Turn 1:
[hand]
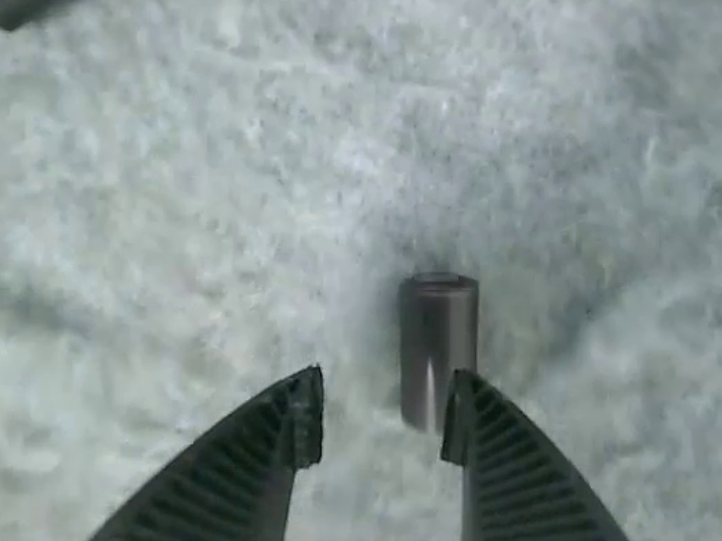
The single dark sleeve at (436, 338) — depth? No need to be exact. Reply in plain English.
It's roughly 14 cm from the lens.
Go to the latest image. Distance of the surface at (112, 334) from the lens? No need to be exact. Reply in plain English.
Close to 15 cm.
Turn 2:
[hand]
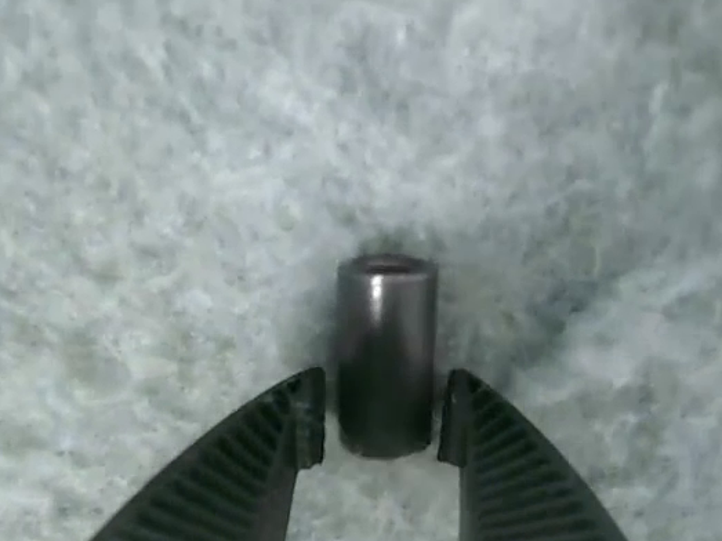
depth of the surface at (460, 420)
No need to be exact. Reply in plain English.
Around 11 cm.
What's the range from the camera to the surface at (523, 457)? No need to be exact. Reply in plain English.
Its depth is about 10 cm.
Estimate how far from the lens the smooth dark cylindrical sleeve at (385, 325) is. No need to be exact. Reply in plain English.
Around 11 cm.
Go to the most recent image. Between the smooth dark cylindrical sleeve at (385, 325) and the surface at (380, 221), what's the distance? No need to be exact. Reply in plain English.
Estimated: 2 cm.
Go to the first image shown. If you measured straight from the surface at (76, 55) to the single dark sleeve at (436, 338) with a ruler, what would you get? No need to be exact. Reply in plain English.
Straight line: 10 cm.
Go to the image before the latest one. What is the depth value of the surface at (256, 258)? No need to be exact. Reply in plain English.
It's about 15 cm away.
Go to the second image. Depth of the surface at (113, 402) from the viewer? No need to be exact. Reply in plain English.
Somewhere near 12 cm.
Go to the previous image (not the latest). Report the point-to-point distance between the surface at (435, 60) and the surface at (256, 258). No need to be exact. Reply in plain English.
Straight line: 6 cm.
